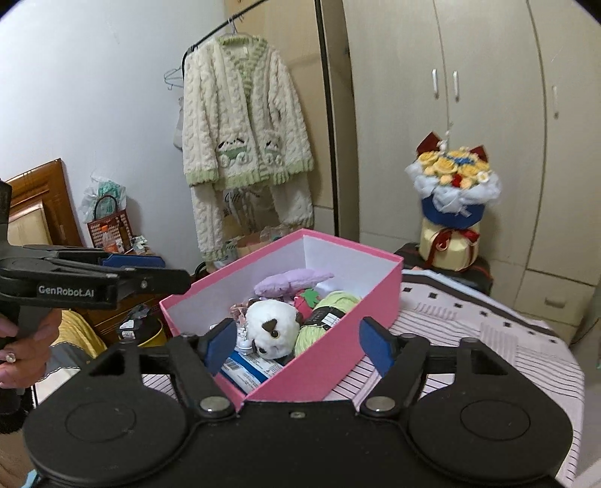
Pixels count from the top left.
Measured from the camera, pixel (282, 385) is 0.242m away.
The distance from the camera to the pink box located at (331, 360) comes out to 0.295m.
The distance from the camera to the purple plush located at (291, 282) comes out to 0.444m.
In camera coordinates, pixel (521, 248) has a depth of 0.750m.
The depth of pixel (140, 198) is 1.348m.
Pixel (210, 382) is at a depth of 0.066m.
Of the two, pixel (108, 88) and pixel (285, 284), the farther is pixel (108, 88).
